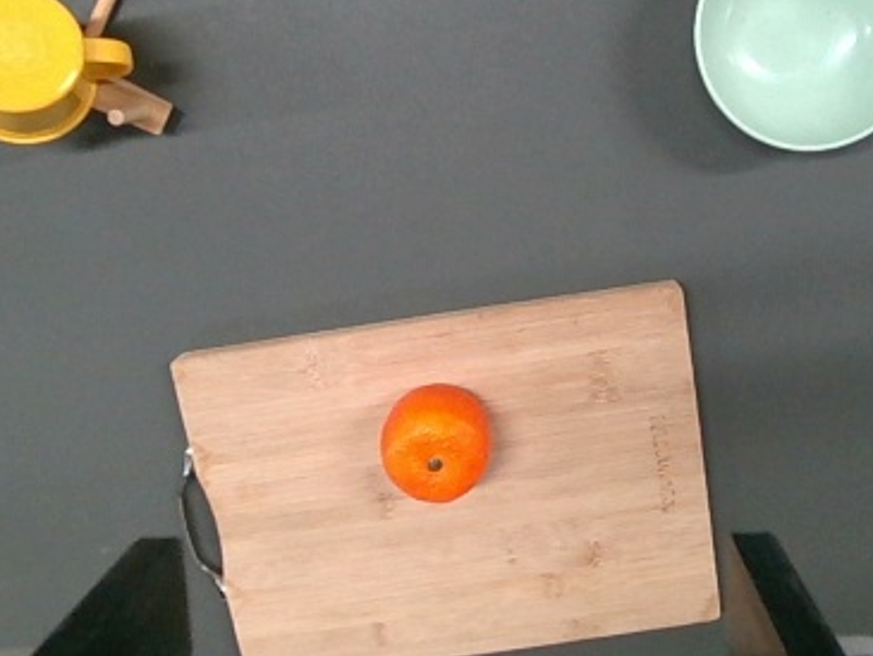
What's the horizontal offset of the orange from the tool tip in this view?
a: right: 1.6 in b: left: 1.6 in
b
remaining TCP advance to the orange?
a: 26.5 in b: 14.8 in
b
